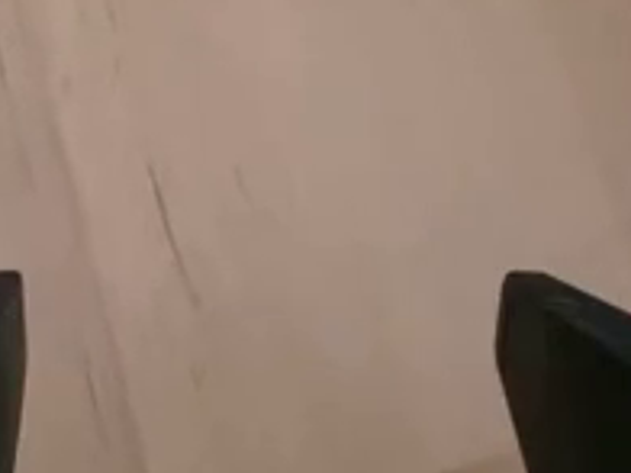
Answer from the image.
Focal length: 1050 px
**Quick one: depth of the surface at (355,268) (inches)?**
~7.5 inches.

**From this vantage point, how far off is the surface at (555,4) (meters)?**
~0.203 meters.

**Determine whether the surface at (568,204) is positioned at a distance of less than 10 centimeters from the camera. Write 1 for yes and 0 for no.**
0

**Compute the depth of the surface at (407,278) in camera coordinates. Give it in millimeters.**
~192 millimeters.

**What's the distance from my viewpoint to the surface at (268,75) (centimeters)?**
~19.4 centimeters.

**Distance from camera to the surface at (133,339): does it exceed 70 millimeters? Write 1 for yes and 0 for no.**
1

